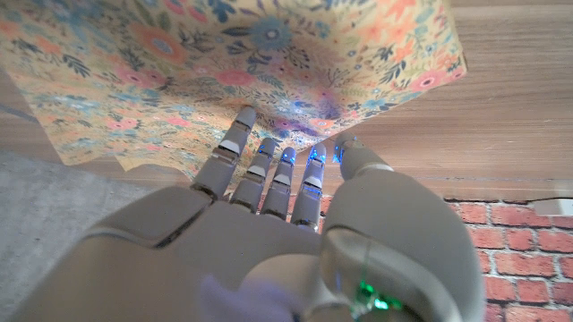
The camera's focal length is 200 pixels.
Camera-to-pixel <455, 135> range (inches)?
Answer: Around 9.6 in
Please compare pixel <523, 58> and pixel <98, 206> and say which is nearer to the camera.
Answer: Pixel <523, 58>
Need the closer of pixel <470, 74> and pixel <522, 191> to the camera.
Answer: Pixel <470, 74>
